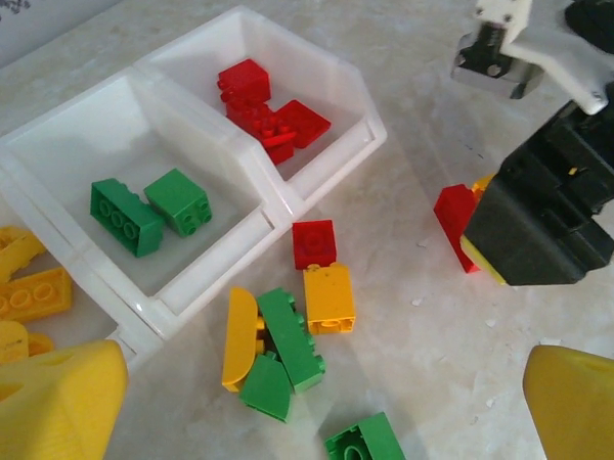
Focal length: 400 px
Q: teleop check: sideways distance from claw to the yellow block? (in centimeters) Return JSON. Count left as positive.
A: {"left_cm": -0.4}
Q: How far is the yellow block from me, looking through this camera? (in centimeters) Return JSON.
A: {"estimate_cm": 27.2}
Q: In camera terms, does the TCP go up or down to point at the green brick? Return JSON.
A: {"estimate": "down"}
Q: Would the tool's pointing direction hit within 4 cm of the red square? Return JSON.
A: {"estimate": false}
Q: How much farther forward along the approach axis is the green brick than the fingertips? (in centimeters) Return JSON.
A: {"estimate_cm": 8.1}
Q: Determine the left-right offset of the green brick from the fingertips. (in centimeters) Return JSON. Use signs: + is left.
A: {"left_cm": -2.4}
